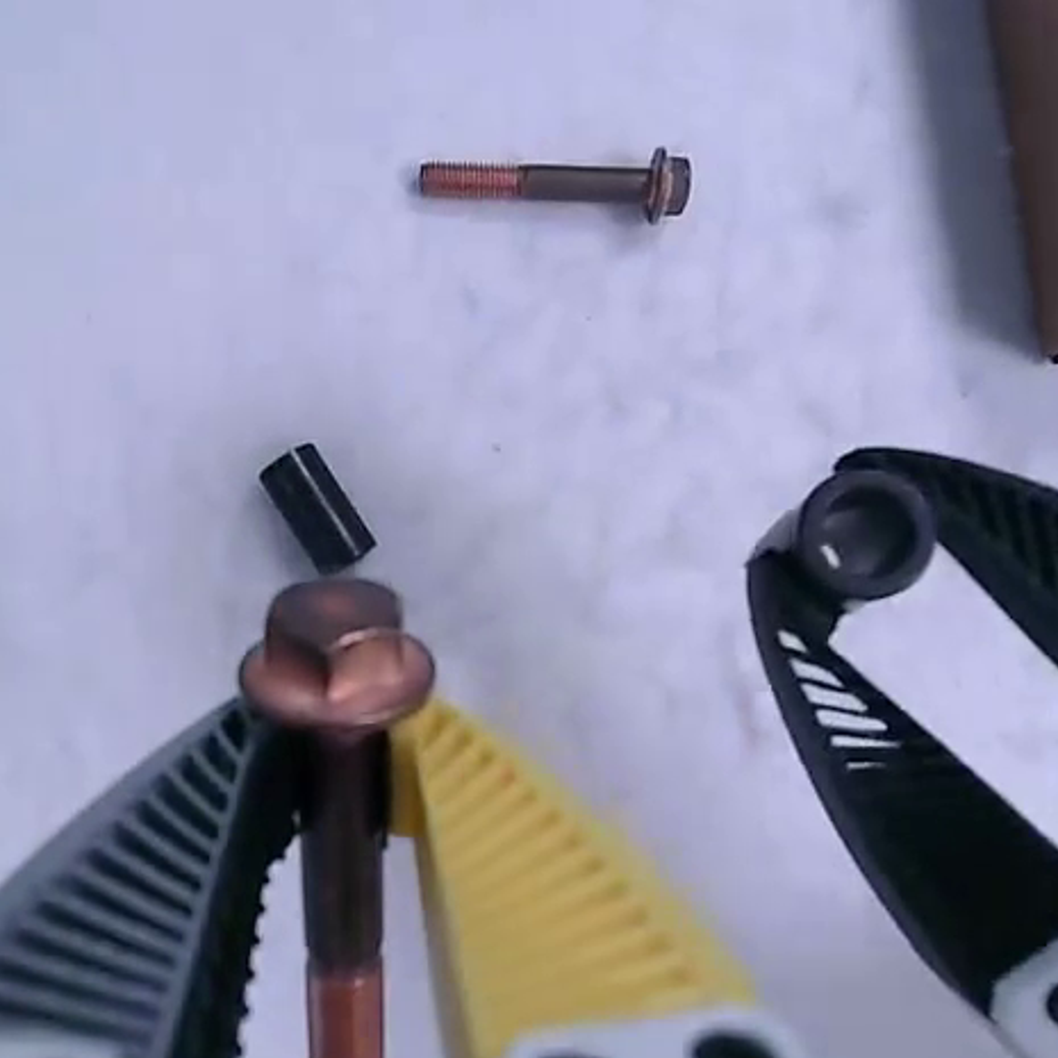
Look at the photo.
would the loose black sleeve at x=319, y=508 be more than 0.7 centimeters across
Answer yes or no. Yes
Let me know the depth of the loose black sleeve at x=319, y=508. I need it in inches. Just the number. 10.8
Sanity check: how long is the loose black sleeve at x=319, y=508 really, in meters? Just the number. 0.035
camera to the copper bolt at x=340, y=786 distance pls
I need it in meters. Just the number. 0.113
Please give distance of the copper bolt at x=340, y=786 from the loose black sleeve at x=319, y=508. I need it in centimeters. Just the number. 16.6
